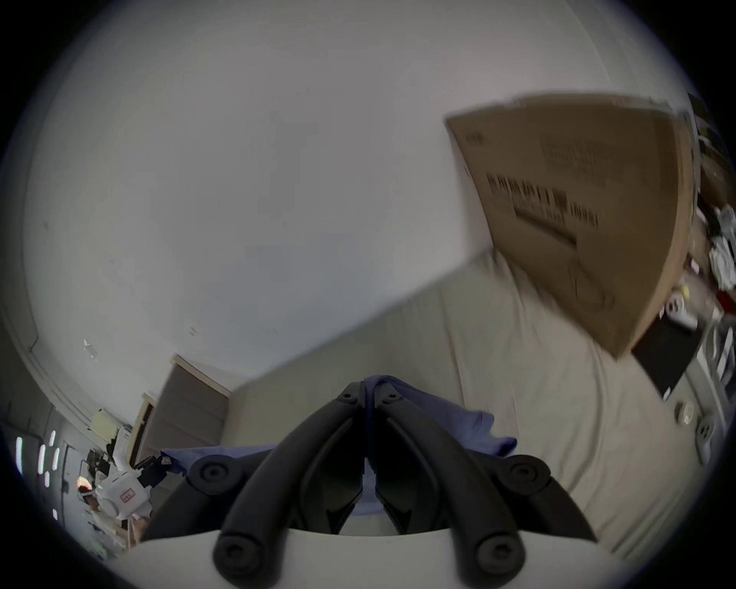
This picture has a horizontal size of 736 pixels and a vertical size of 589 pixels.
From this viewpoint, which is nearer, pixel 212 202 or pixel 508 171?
pixel 508 171

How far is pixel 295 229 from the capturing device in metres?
0.617

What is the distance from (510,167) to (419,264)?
1.427 ft

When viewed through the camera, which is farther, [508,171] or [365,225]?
[365,225]

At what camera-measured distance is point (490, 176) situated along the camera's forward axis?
47.9 cm

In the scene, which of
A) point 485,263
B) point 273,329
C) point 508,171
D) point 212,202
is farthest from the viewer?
point 273,329

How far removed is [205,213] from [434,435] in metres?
0.772

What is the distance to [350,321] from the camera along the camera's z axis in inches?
33.03

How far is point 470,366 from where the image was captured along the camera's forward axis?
47.2cm

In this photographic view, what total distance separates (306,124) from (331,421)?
651mm

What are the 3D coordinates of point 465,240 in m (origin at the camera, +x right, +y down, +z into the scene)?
(0.350, -0.196, 0.712)

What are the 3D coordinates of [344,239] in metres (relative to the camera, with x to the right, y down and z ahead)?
(-0.071, -0.173, 0.657)

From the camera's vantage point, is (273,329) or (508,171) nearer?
(508,171)

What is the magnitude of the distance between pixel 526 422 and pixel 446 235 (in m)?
0.597

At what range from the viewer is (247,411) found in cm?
79.6

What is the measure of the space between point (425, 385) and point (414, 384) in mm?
30

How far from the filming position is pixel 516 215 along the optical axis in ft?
1.527

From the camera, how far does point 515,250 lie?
573 millimetres

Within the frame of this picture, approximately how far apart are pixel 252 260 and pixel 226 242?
107mm

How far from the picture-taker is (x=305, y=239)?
0.639 m

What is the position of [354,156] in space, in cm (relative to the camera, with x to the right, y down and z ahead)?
(-3.8, -38.3, 52.3)

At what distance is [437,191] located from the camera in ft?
1.986

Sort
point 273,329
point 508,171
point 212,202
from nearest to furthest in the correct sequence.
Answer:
point 508,171, point 212,202, point 273,329
